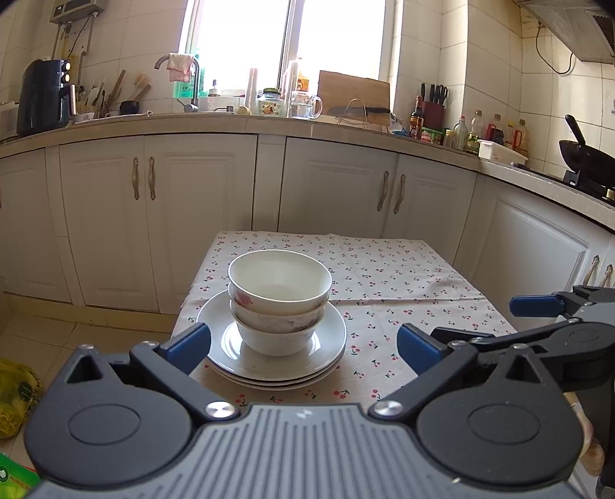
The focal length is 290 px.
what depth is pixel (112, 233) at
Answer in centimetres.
85.9 centimetres
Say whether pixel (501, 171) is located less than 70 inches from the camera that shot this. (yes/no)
yes
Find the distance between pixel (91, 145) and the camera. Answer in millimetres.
707 millimetres
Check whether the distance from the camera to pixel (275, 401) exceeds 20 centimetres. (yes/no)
yes
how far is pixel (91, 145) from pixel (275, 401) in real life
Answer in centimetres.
96.4 centimetres
